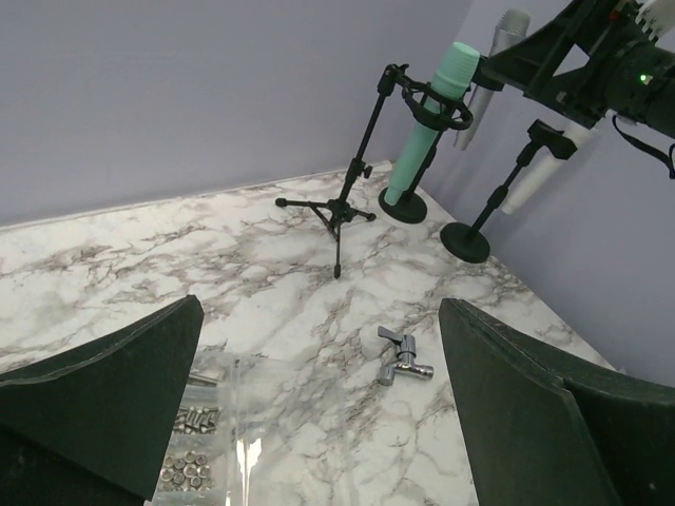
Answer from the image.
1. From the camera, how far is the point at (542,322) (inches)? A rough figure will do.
It's roughly 30 in from the lens.
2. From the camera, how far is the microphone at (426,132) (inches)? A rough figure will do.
It's roughly 21 in from the lens.
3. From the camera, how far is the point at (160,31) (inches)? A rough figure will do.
It's roughly 20 in from the lens.
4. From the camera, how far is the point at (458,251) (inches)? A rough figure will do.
It's roughly 33 in from the lens.
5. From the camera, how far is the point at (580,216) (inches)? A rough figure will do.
It's roughly 30 in from the lens.
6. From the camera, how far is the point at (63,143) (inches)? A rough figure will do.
It's roughly 21 in from the lens.
